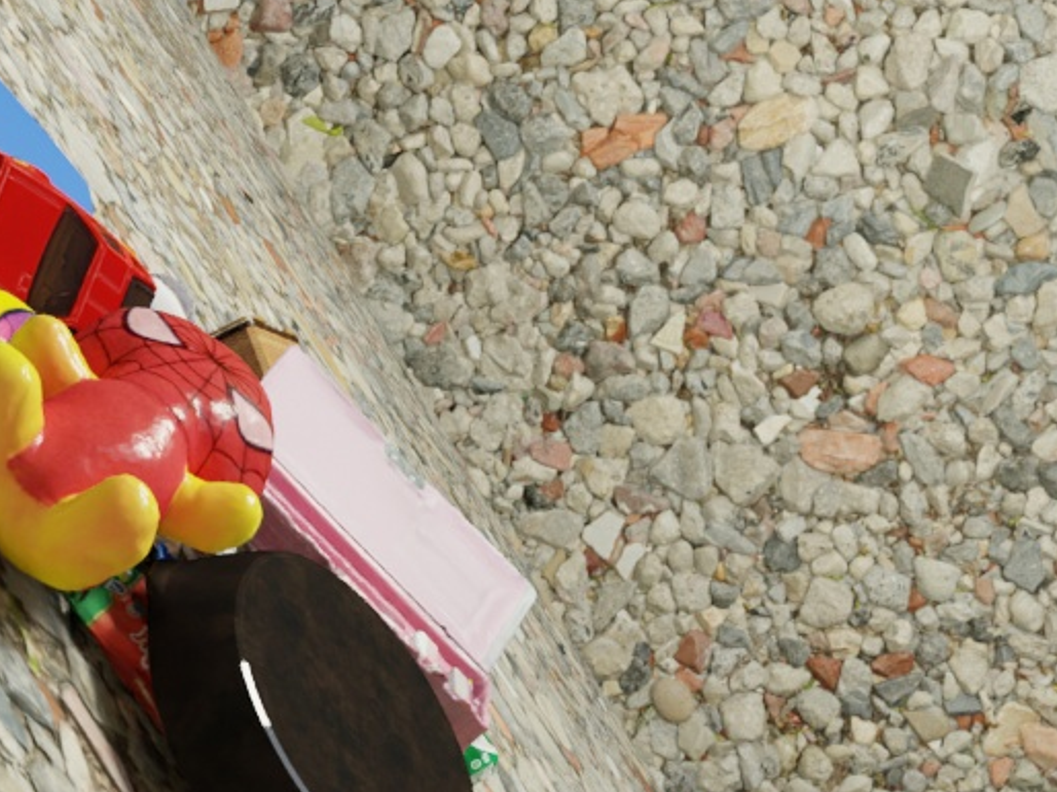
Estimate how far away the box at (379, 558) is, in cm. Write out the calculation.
Opposite edges: (226, 335), (515, 635)
Actual size ≈ 25.1 cm
Apparent size = √((515 - 226)² + (635 - 335)²) = 417 px
Focal length ≈ 1890 px
Depth = focal length × actual size / apparent size = 1890 × 25.1 / 417 = 113.8 cm
